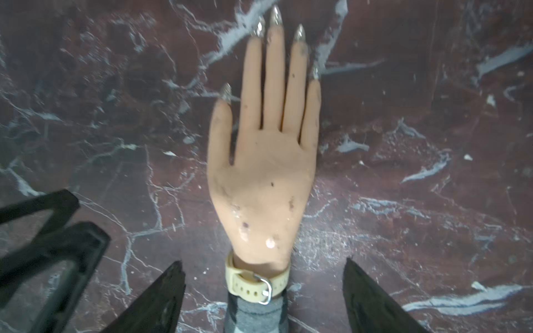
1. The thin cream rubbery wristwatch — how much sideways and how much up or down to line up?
0.005 m to the left / 0.051 m down.
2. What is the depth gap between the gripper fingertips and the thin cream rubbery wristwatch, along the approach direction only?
0.023 m.
